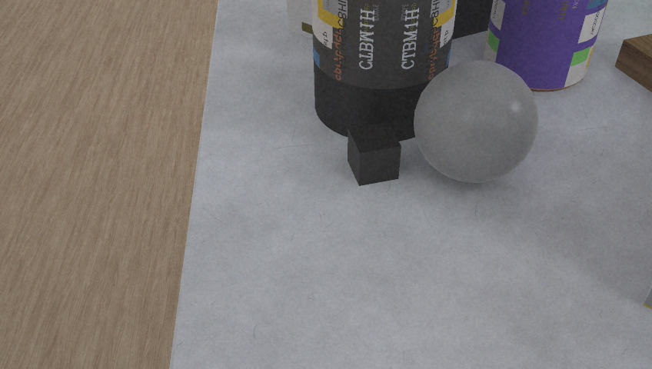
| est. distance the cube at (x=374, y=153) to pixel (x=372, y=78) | 4.7 cm. |
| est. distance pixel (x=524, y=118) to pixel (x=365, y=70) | 9.5 cm. |
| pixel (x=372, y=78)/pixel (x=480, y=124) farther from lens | Pixel (x=372, y=78). |
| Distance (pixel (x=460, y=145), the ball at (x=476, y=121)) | 1.5 cm. |
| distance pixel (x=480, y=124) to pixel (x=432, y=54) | 6.7 cm. |
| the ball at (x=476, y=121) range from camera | 30.8 cm. |
